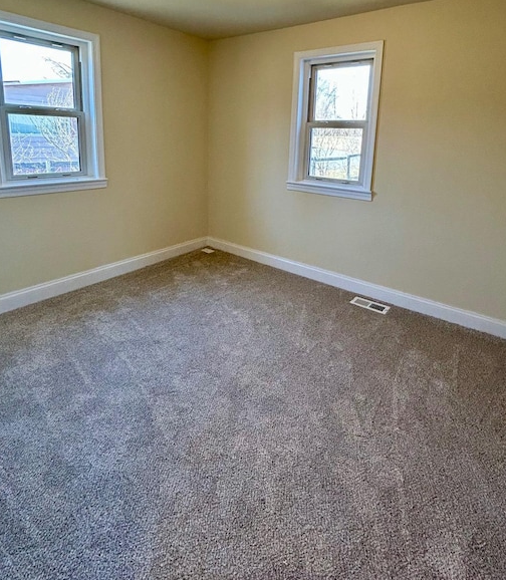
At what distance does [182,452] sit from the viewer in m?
1.88

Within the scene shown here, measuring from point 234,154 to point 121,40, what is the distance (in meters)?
1.52

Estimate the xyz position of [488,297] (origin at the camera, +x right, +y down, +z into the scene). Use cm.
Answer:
(179, 5, 298)

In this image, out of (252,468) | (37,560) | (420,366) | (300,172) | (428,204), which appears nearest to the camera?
(37,560)

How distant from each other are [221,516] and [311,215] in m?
2.87

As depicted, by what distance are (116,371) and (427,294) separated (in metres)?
2.47

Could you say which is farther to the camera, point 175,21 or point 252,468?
point 175,21

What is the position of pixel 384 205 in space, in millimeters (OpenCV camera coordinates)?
(1134, -741, 3345)

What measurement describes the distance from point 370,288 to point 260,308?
3.49 feet

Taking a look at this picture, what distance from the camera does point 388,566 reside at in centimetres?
141

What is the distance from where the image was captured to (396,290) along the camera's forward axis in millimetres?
3456

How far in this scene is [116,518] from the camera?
5.12 feet

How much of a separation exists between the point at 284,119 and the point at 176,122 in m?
1.17

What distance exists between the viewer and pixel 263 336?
289 cm

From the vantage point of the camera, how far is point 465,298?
309 cm

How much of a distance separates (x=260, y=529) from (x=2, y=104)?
3.18m

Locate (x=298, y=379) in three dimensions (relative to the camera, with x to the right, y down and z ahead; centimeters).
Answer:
(28, 53, 241)

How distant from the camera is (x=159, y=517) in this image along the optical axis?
61.9 inches

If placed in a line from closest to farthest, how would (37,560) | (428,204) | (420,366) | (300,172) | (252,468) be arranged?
1. (37,560)
2. (252,468)
3. (420,366)
4. (428,204)
5. (300,172)

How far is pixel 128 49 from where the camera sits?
11.2ft

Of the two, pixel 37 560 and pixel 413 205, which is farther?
pixel 413 205

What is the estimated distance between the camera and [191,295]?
11.6 ft

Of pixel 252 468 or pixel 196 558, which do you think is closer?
pixel 196 558
